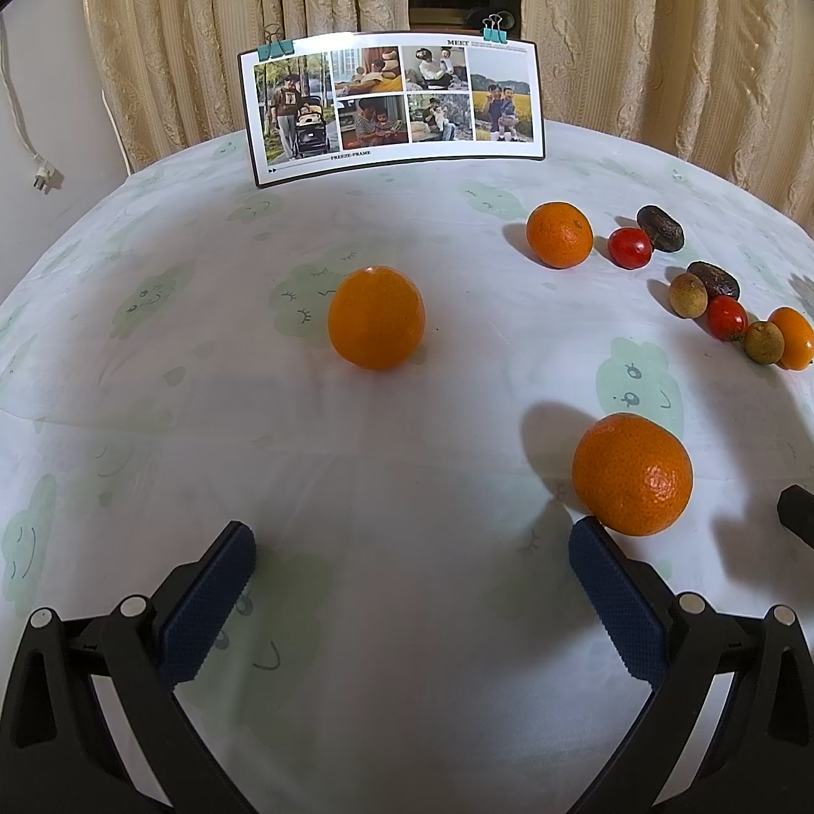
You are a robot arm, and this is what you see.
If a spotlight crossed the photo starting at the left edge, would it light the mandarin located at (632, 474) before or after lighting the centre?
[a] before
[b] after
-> b
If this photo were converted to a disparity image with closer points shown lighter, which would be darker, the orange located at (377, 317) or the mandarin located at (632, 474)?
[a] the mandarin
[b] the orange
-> b
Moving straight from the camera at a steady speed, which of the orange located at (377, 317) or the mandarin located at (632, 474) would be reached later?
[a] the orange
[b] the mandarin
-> a
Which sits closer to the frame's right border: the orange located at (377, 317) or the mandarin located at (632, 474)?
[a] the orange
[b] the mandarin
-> b
